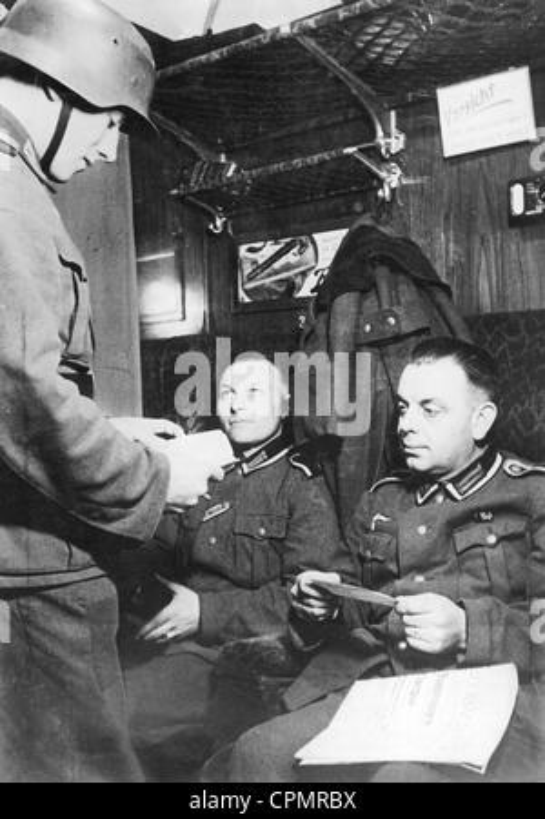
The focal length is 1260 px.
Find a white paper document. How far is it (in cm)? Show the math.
Pixel: (420, 720)
Edge pixels: (297, 754), (515, 701)
Apparent span = sqrt((515 - 297)^2 + (754 - 701)^2) = 224 px
True span ≈ 35.7 cm
Depth = focal length * true span / apparent span = 1260 * 35.7 / 224 = 200.8 cm
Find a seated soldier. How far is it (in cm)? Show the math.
Pixel: (224, 567)
Edge pixels: (151, 774), (286, 385)
Apparent span = sqrt((286 - 151)^2 + (774 - 385)^2) = 412 px
True span ≈ 72.6 cm
Depth = focal length * true span / apparent span = 1260 * 72.6 / 412 = 222.0 cm
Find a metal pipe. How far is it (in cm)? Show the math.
Pixel: (347, 82)
Edge pixels: (304, 35), (382, 140)
Apparent span = sqrt((382 - 304)^2 + (140 - 35)^2) = 131 px
True span ≈ 22.8 cm
Depth = focal length * true span / apparent span = 1260 * 22.8 / 131 = 219.3 cm
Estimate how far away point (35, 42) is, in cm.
205.4
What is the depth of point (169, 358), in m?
2.307
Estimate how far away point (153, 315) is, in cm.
232.6
